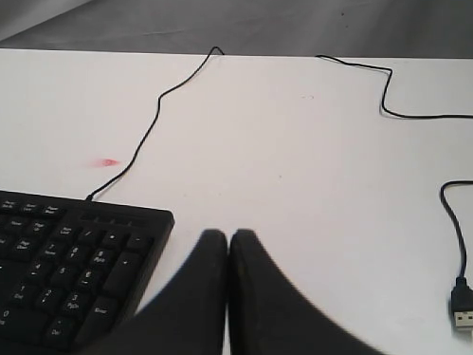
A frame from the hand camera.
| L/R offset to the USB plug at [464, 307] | Right 6.2 inches. |
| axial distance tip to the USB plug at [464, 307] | 6.0 inches. |
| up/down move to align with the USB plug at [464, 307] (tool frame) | Down 4.9 inches. |
